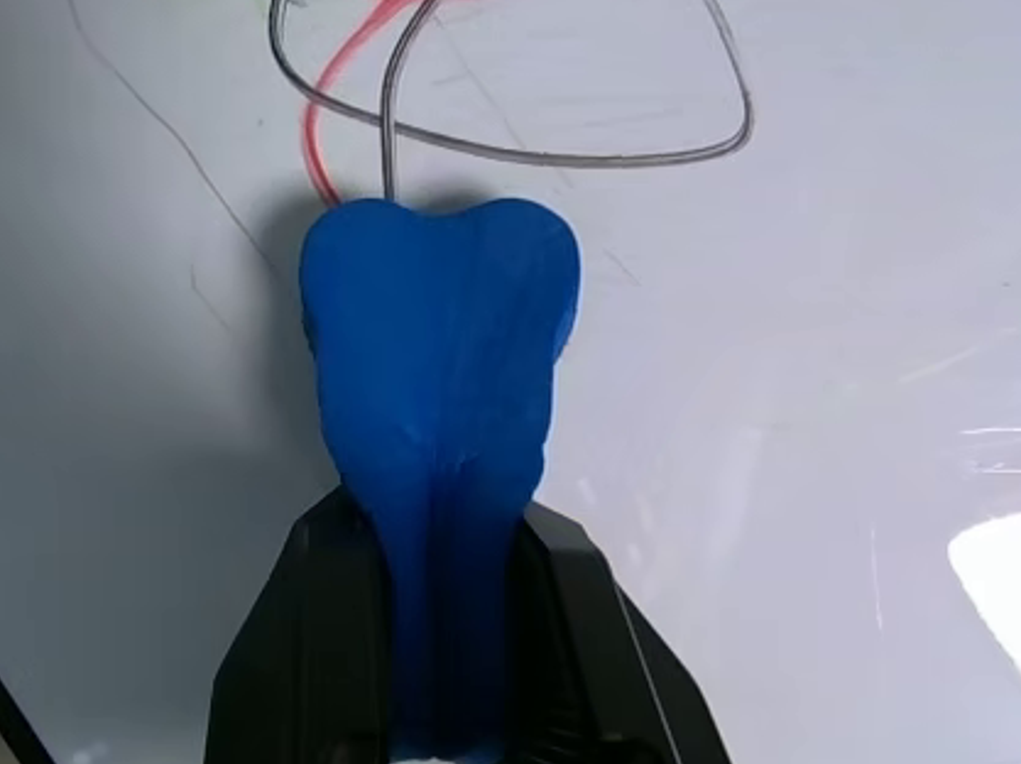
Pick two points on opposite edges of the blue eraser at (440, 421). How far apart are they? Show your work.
Physical span ≈ 7.2 cm
Opposite edges: (440, 214), (440, 755)
Span in pixels = 755 − 214 = 541 px
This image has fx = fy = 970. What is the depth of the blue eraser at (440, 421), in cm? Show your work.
Depth = focal length × physical span / span in pixels = 970 × 7.2 / 541 = 12.9 cm
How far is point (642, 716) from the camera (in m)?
0.09
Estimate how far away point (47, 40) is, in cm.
15.2
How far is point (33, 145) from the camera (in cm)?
15.4
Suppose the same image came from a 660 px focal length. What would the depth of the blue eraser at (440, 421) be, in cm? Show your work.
Depth = focal length × physical span / span in pixels = 660 × 7.2 / 541 = 8.8 cm
